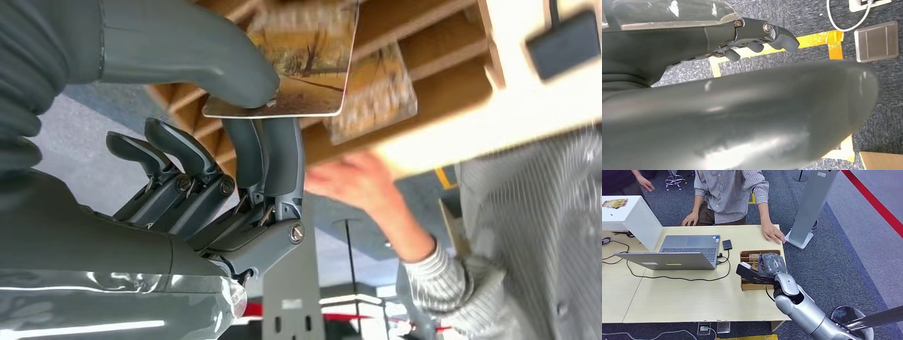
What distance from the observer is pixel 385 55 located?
21.5 cm

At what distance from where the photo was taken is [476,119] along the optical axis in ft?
1.185

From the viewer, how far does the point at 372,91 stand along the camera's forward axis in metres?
0.211

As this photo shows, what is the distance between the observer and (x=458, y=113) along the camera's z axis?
202mm

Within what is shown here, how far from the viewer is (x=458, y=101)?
0.671 ft
